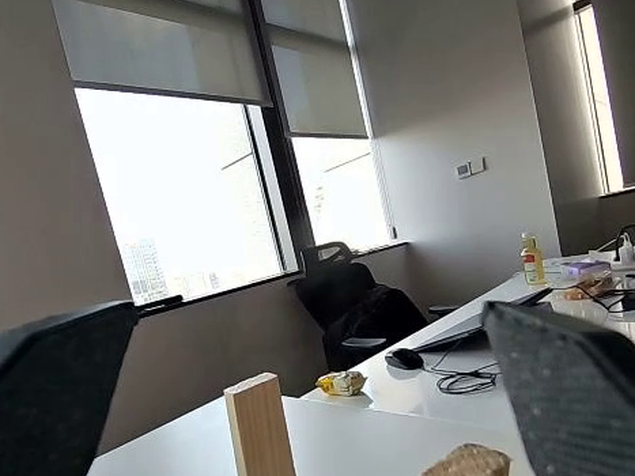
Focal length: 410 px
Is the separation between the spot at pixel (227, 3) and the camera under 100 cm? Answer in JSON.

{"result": false}

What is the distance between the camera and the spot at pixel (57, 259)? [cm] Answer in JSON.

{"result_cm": 141}

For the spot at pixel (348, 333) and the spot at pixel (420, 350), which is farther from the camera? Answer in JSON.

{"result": "spot at pixel (348, 333)"}

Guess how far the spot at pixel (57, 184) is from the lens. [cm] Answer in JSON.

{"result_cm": 146}

